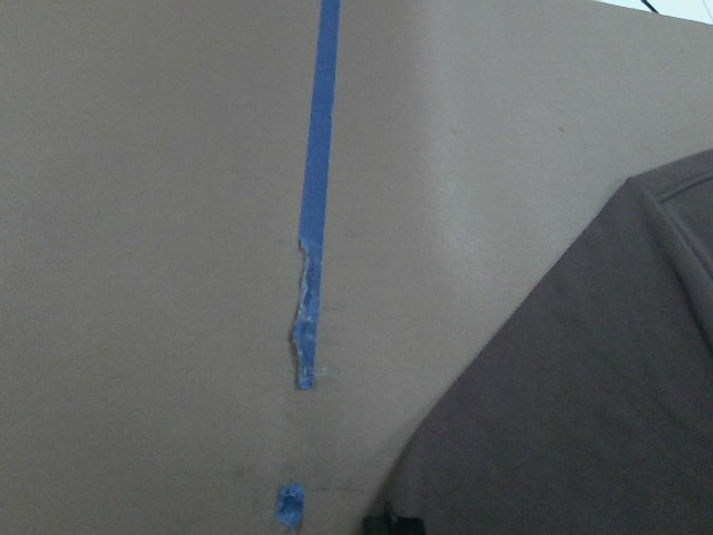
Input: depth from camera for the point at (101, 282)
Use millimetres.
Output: 182 millimetres
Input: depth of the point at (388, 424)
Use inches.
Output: 6.9 inches
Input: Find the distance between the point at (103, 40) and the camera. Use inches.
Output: 9.3 inches
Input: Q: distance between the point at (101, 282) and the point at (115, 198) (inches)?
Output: 1.4 inches
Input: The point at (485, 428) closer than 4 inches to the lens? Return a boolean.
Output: false
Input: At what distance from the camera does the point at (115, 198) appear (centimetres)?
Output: 19.9 centimetres
